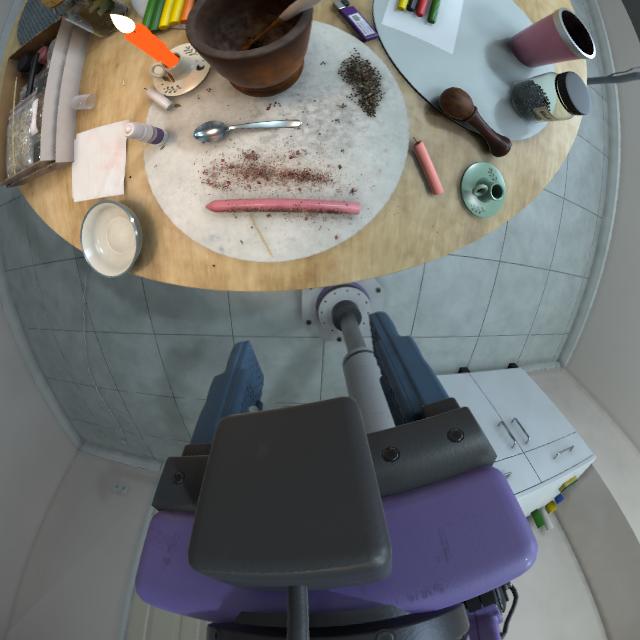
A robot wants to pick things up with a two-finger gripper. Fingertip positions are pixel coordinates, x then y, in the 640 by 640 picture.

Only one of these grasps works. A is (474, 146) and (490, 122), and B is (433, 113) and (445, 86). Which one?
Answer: A

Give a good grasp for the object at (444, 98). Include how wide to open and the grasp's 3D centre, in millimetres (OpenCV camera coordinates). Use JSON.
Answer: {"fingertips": [[450, 83], [466, 136]], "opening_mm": 78, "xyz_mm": [180, -273, 249]}

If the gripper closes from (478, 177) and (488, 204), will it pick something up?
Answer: Yes

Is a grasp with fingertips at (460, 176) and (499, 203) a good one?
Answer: Yes

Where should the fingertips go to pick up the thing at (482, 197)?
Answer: [[476, 205], [487, 171]]

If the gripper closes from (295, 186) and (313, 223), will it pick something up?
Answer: Yes

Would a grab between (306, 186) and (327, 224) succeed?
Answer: Yes

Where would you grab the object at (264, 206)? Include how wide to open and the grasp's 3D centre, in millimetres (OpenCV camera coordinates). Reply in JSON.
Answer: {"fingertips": [[277, 220], [278, 190]], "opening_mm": 38, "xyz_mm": [-52, -141, 314]}

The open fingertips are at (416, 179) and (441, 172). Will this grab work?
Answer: Yes

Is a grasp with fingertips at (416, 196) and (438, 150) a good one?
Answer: Yes

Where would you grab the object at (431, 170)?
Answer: [[414, 171], [436, 163]]

